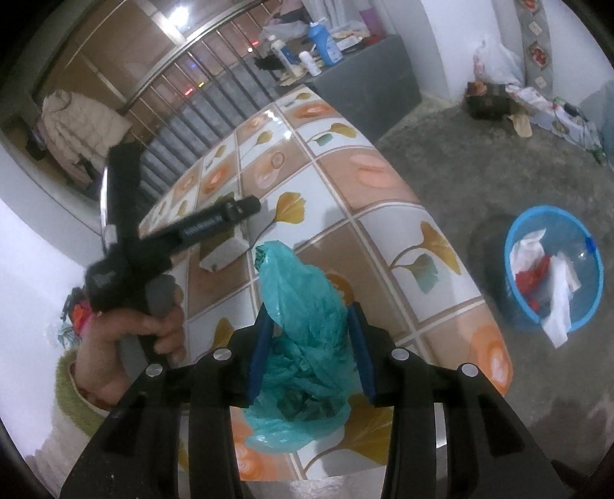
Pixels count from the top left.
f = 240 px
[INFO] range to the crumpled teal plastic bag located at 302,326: 10.4cm
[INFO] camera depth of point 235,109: 178.5cm
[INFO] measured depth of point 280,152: 27.8cm
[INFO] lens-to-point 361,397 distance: 10.9cm
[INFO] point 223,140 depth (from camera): 43.9cm
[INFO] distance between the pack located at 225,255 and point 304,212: 8.4cm
